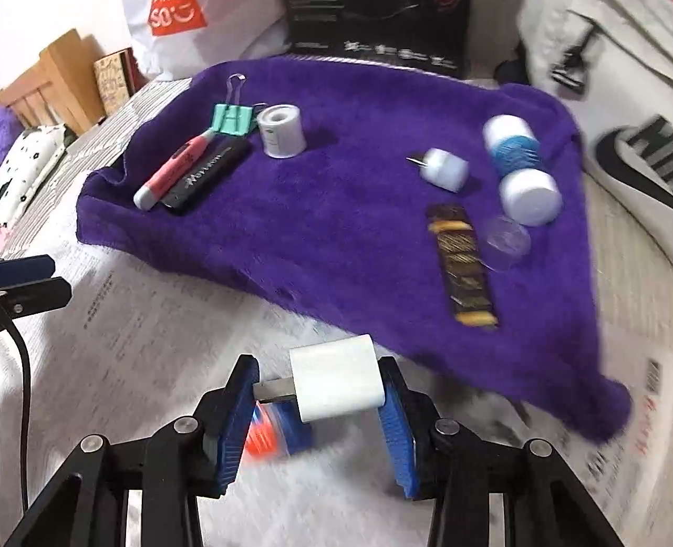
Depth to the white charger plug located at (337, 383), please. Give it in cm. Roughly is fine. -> 10 cm.
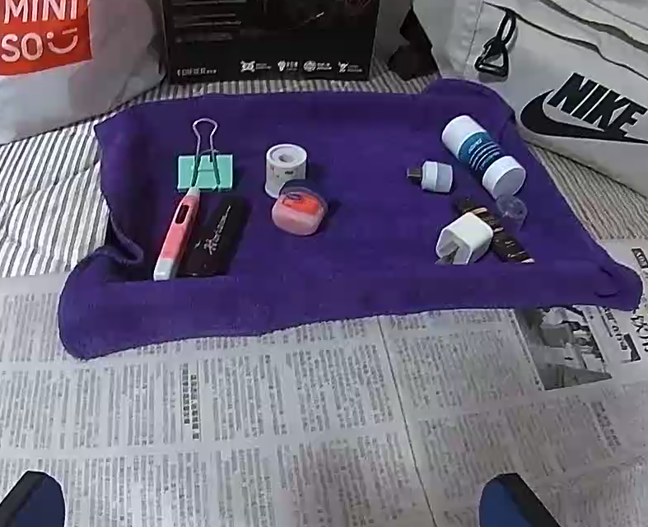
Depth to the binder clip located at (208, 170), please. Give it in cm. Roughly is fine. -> 37 cm.
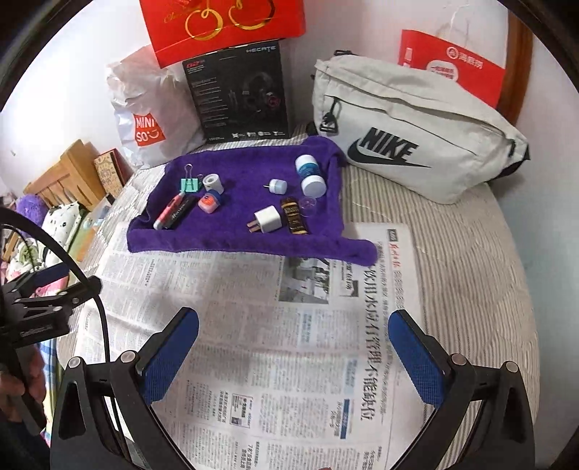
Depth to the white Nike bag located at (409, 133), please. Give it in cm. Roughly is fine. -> 28 cm.
